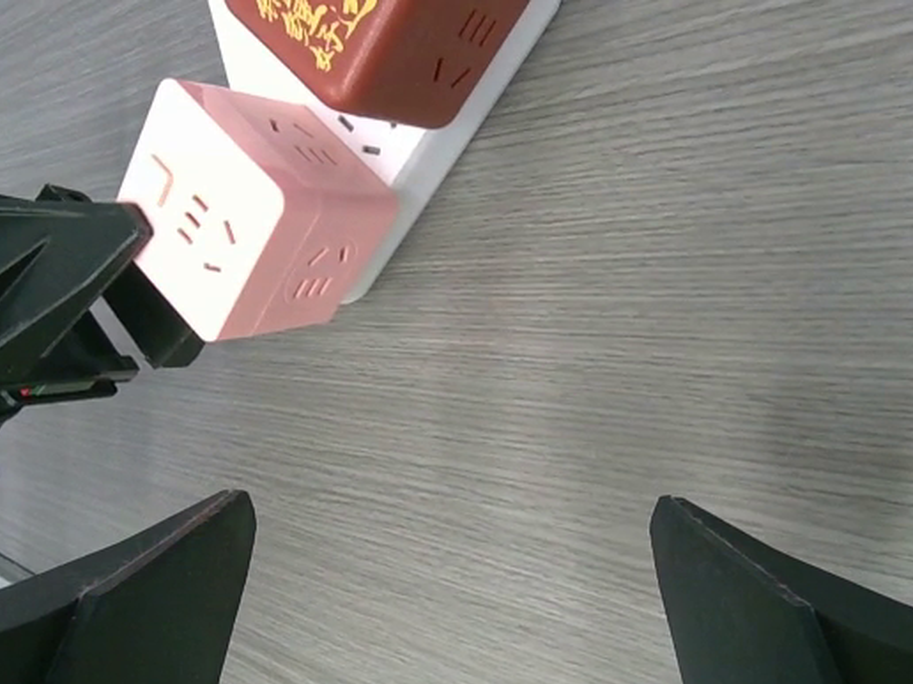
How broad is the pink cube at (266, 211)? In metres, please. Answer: 0.081
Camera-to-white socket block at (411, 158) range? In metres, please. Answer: 0.238
